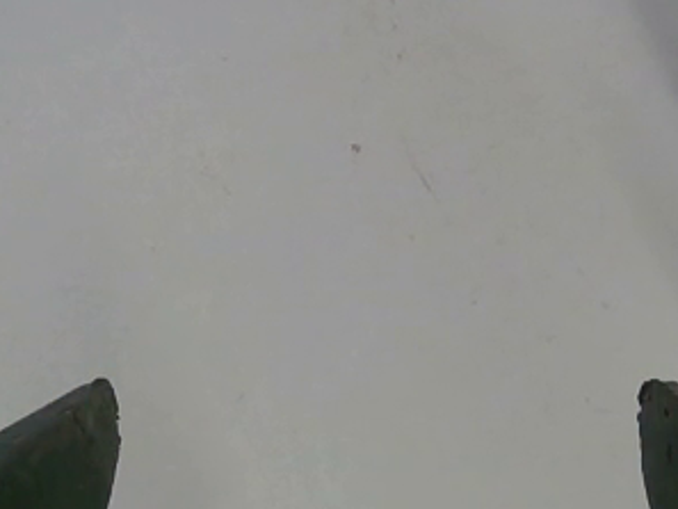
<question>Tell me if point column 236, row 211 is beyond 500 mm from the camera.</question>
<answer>no</answer>
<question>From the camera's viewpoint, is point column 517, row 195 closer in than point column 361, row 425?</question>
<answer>no</answer>
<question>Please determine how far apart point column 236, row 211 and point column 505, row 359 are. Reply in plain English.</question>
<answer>Roughly 137 mm.</answer>
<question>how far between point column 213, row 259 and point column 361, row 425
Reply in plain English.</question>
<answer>Roughly 89 mm in a straight line.</answer>
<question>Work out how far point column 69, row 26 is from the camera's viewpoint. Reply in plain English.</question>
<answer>Roughly 361 mm.</answer>
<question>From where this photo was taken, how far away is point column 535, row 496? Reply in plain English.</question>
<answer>Estimated at 381 mm.</answer>
